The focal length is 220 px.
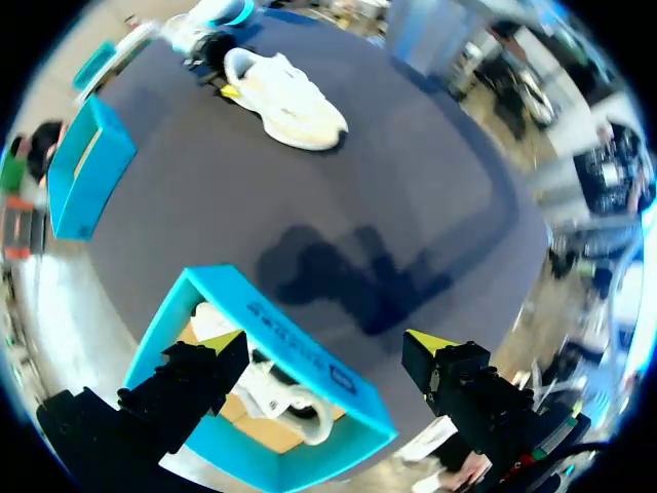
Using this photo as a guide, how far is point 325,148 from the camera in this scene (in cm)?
33.8

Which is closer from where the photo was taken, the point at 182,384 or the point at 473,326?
the point at 182,384

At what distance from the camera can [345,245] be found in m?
0.365

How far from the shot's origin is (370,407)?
0.264 metres

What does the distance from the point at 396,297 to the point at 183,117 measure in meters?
0.604

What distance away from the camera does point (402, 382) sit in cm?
36.7

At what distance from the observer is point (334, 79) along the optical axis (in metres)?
0.370

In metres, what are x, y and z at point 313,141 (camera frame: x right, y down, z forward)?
(-0.022, -0.181, 0.324)

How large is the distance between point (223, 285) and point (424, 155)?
0.428 metres

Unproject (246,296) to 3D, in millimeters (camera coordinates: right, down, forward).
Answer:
(-117, 65, 297)

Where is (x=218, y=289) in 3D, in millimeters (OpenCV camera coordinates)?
(-134, 46, 241)

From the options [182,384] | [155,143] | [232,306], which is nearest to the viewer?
[182,384]

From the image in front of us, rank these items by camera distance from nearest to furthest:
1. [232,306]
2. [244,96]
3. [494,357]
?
[232,306] → [244,96] → [494,357]

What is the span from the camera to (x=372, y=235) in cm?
36.8

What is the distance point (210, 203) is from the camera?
1.155ft

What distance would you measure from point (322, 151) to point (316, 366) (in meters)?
0.354

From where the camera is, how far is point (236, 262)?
1.158 ft

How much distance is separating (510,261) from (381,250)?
1.170 feet

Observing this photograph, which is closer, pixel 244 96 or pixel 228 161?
pixel 244 96

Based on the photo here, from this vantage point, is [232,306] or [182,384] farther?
[232,306]

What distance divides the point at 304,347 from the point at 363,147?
0.360 metres

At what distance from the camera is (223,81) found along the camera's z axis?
0.986 feet

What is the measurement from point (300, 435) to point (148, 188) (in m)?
0.638
